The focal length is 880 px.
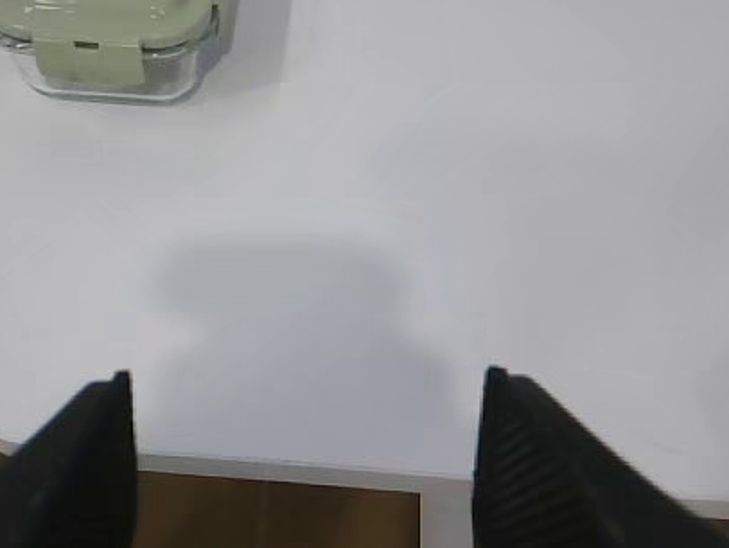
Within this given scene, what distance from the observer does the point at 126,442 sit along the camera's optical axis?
0.113m

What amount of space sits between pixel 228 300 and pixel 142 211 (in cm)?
6.1

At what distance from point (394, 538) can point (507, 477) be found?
3.651ft

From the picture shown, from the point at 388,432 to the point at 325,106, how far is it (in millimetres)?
171

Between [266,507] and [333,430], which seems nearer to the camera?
[333,430]

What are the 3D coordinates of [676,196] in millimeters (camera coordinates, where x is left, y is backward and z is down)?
(-143, -415, -36)

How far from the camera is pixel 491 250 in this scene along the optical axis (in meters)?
0.389

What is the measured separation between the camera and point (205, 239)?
37.7 centimetres

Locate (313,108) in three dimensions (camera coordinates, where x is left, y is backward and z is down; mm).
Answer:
(25, -426, -81)

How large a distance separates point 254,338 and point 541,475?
0.866 ft

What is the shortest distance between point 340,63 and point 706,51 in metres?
0.194

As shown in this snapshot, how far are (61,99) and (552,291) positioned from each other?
0.802 feet

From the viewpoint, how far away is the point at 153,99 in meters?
0.410

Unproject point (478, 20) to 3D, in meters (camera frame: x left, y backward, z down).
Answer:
(-0.061, -0.473, -0.135)

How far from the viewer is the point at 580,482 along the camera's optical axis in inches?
3.57

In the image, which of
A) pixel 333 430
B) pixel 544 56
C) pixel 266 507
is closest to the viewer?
pixel 333 430

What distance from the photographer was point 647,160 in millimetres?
427

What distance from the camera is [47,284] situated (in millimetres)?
356

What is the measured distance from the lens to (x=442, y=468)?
0.331 m

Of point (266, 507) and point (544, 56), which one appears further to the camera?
point (266, 507)

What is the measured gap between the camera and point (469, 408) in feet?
1.133

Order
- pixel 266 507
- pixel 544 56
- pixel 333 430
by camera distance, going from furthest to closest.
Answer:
pixel 266 507, pixel 544 56, pixel 333 430
